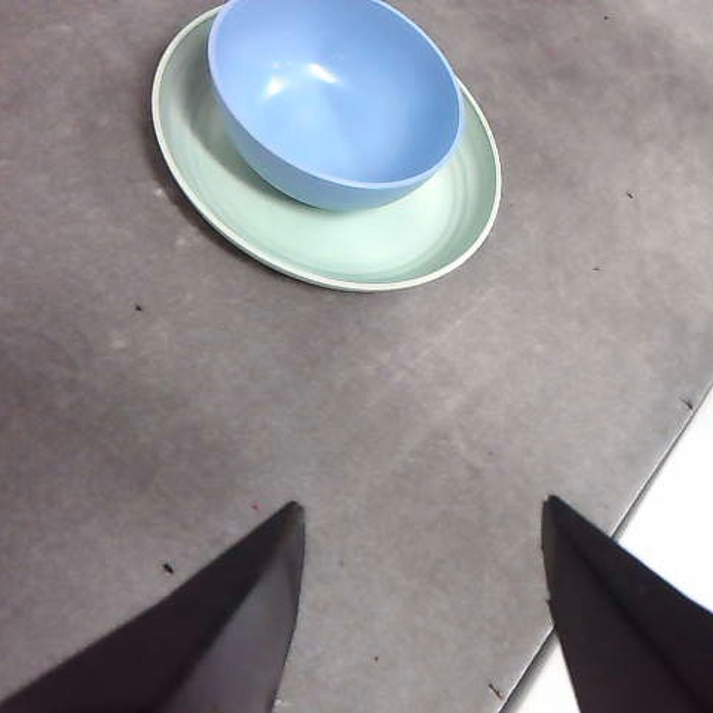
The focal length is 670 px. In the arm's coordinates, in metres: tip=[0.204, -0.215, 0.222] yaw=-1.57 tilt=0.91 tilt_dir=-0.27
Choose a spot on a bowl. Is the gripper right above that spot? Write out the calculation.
Bowl: pixel (333, 97)
Going straight down, the gripper lands at: (277, 645)
Error right in the picture ≈ 0.000 m
Error up in the picture ≈ 0.307 m
Picture right, in the arm's axes = (cos(yaw), sin(yaw)) = (cos(-1.57), sin(-1.57)) = (0.001, -1.000)
Picture up, in the arm's axes = (-sin(yaw), cos(yaw)) = (1.000, 0.001)
Move = error right · picture right + error up · picture up = 0.000 · (0.001, -1.000) + 0.307 · (1.000, 0.001) = (0.307, 0.000) m
Goal = tip + move = (0.204, -0.215) + (0.307, 0.000) = (0.511, -0.215) m
Length of the move = √(0.307² + 0.000²) = 0.307 m
Lined up (within 0.02 m)? 0.307 ≥ 0.02, so no
